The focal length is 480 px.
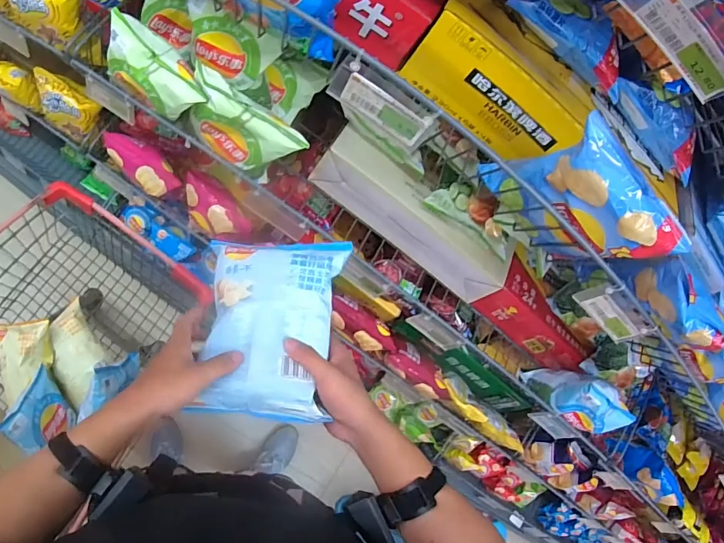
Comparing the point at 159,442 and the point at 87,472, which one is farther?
the point at 159,442

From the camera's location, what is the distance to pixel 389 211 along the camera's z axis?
75.2 centimetres

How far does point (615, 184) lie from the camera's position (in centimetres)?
37.4

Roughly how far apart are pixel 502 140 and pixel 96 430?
52.0cm

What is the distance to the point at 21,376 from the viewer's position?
69.3 cm

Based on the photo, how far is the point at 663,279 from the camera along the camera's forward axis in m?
0.41

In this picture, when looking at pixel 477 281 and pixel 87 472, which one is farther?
pixel 477 281

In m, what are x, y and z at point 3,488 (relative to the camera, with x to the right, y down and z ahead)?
(-0.288, 0.190, 0.284)

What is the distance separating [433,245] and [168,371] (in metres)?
0.49

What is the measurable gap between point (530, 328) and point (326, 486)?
0.88 metres

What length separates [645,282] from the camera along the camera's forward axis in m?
0.43

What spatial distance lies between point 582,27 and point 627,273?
0.27 meters

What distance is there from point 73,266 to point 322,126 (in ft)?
1.95

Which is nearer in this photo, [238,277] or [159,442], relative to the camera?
[238,277]

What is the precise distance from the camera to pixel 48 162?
1094 mm

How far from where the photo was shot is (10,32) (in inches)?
21.27

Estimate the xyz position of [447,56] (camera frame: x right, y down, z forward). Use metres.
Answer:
(0.102, -0.225, 0.469)

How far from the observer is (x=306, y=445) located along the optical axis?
1363 millimetres

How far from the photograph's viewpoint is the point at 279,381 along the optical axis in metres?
0.46

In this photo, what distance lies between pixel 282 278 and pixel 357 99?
20.3cm

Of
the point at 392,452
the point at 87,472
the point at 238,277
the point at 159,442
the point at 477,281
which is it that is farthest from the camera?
the point at 159,442

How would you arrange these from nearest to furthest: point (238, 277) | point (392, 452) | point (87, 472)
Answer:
point (87, 472) < point (392, 452) < point (238, 277)

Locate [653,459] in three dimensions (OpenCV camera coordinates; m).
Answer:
(0.615, 0.357, 0.770)
